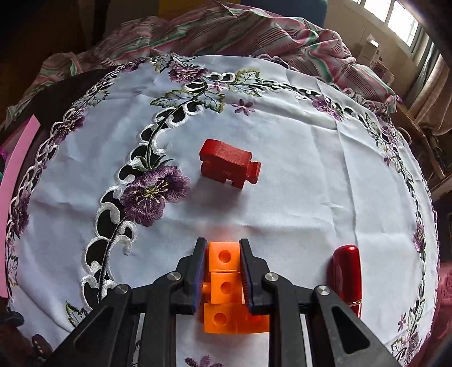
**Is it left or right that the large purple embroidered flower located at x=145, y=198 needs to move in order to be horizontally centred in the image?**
right

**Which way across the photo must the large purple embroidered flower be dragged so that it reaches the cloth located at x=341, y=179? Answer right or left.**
right

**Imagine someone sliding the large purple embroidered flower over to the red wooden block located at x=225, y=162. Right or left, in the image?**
right

